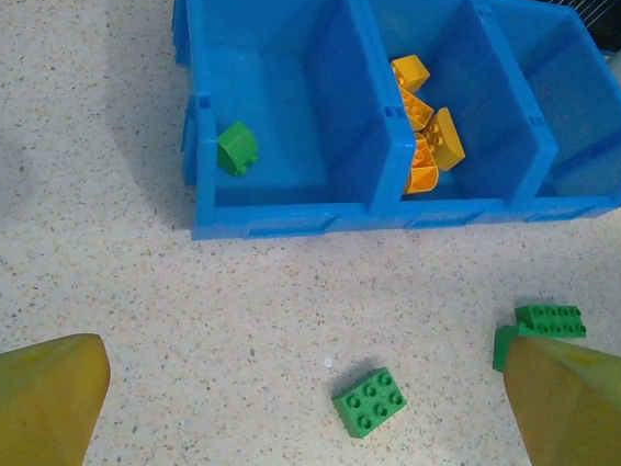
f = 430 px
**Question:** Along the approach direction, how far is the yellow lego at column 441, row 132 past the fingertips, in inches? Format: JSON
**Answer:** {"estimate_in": 14.7}

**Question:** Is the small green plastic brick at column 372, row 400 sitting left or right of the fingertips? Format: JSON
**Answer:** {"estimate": "right"}

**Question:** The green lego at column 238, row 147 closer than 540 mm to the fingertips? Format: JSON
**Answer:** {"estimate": true}

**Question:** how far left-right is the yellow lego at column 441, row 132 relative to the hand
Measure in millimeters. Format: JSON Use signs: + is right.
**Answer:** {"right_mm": 144}

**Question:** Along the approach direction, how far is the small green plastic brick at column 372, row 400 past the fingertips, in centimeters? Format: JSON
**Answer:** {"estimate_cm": 15.5}

